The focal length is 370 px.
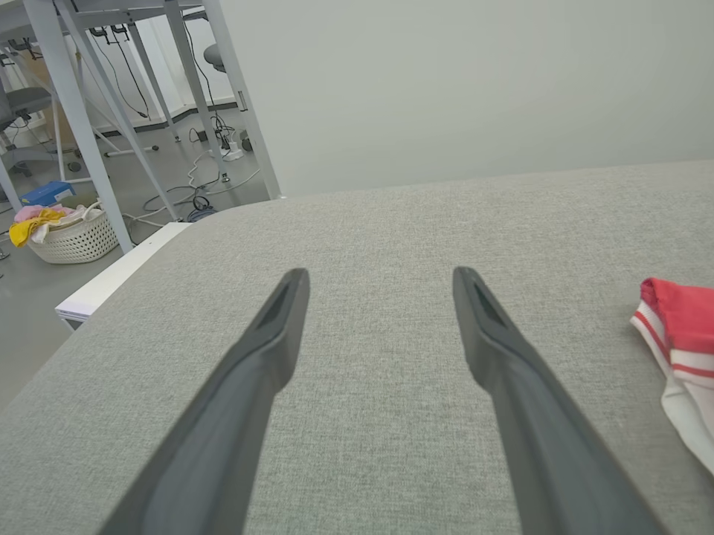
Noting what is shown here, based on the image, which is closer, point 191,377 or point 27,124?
point 191,377

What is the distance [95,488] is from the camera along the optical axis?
0.687 ft

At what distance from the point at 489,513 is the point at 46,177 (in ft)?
10.048

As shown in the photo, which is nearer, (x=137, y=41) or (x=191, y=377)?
(x=191, y=377)

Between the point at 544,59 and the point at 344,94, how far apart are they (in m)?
0.320

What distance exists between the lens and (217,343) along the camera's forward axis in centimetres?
27.8

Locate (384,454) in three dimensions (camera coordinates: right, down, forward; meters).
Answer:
(0.015, 0.097, 0.190)

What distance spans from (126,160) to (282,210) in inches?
99.40

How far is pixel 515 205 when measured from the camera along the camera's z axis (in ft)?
1.141

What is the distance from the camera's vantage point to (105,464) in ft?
0.720

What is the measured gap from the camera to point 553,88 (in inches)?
21.54

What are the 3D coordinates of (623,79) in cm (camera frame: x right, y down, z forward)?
(40.6, -28.6, 51.9)

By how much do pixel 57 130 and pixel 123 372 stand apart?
8.438 ft

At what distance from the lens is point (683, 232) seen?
0.881 feet

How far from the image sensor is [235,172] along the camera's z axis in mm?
1785

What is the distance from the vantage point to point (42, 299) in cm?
123.0

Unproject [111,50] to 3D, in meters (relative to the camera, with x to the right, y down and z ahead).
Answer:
(-1.493, -1.326, 2.132)

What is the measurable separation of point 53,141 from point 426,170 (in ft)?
9.489

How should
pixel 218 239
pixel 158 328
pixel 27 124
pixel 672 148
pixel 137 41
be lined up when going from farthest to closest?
pixel 27 124 → pixel 137 41 → pixel 672 148 → pixel 218 239 → pixel 158 328

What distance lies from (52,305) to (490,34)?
4.732 ft

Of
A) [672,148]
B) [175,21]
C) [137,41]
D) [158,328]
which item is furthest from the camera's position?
[137,41]

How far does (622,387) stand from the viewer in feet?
0.615

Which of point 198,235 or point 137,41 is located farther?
point 137,41
